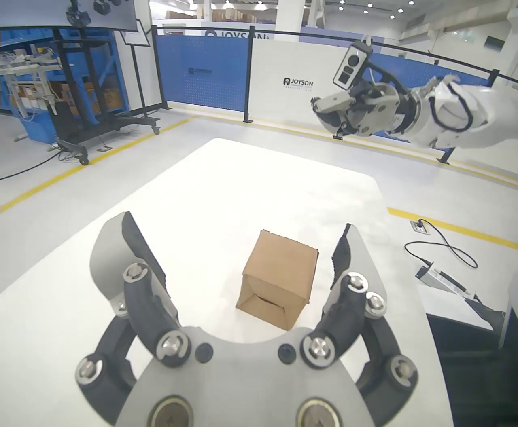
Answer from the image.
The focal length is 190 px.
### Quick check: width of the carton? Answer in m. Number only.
0.076

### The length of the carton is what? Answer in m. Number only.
0.113

